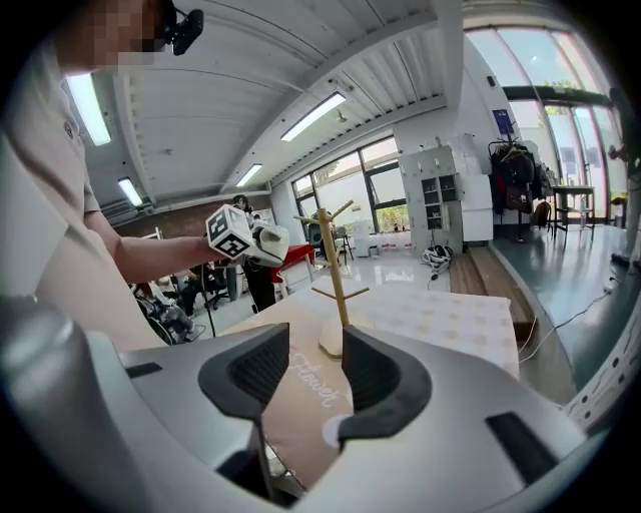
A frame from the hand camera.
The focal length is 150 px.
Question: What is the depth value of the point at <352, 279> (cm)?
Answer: approximately 255.3 cm

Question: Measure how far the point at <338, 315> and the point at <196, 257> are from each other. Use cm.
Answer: approximately 43.9 cm

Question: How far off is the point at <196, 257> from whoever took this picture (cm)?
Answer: approximately 27.0 cm

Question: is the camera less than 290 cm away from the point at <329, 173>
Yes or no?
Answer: no

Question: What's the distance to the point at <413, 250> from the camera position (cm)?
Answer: approximately 261.9 cm

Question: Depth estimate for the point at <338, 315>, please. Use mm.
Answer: approximately 489 mm

